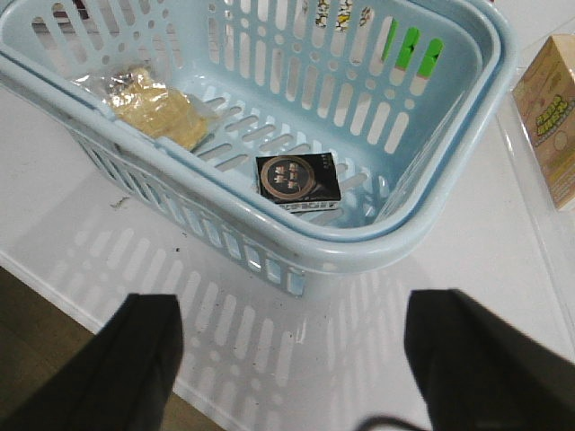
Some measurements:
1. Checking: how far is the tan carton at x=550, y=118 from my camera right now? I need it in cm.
Maybe 44.3 cm.
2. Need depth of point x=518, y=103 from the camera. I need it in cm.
Around 49.6 cm.
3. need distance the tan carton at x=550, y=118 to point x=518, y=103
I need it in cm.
Around 5.9 cm, point to point.
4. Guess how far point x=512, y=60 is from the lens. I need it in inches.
10.8 in.
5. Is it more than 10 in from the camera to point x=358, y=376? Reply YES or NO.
YES
